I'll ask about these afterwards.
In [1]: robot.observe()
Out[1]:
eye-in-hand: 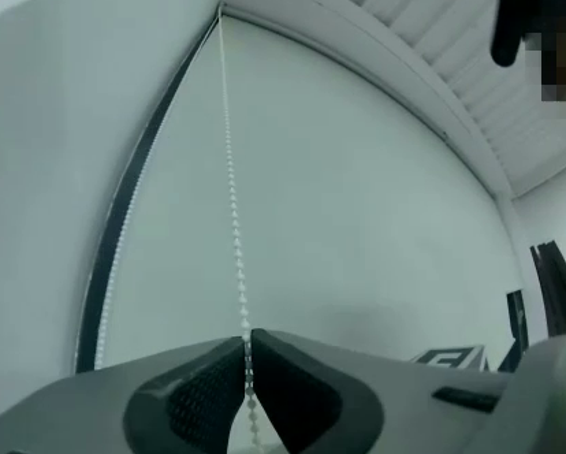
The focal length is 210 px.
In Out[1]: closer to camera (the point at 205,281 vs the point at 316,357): The point at 316,357
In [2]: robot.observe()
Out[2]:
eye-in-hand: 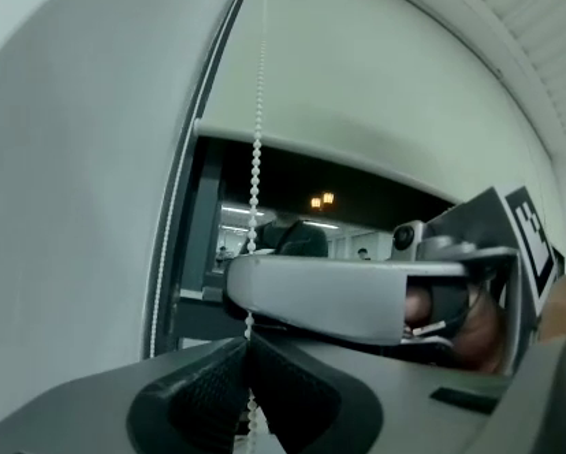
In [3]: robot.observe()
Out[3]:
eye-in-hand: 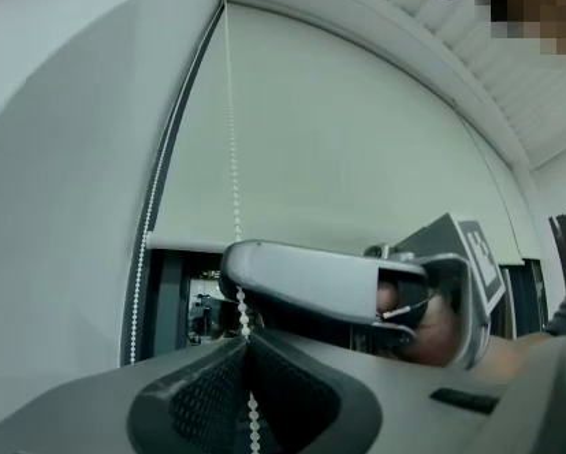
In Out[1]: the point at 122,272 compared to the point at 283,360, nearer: The point at 283,360
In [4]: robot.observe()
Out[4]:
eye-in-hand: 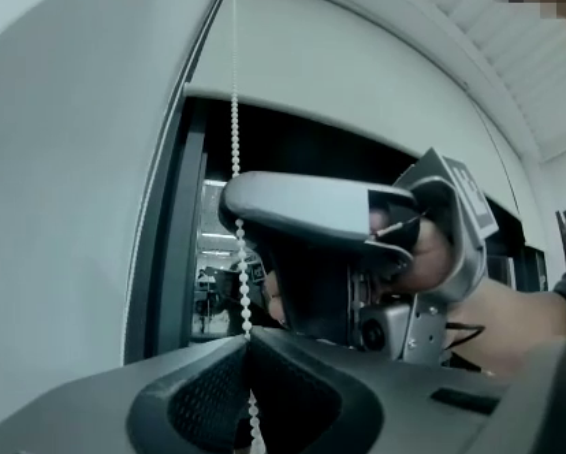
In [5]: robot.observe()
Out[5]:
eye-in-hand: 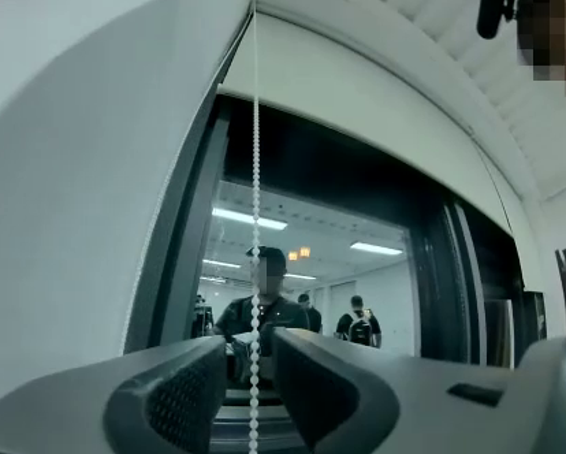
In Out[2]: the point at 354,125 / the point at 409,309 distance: 31.5 centimetres
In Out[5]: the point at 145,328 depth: 19.4 centimetres
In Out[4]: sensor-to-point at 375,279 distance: 13.5 centimetres
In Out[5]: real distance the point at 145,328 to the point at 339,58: 101.2 centimetres
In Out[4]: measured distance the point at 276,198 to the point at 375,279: 8.9 centimetres
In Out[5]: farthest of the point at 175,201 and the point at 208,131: The point at 208,131
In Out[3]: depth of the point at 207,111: 32.1 centimetres
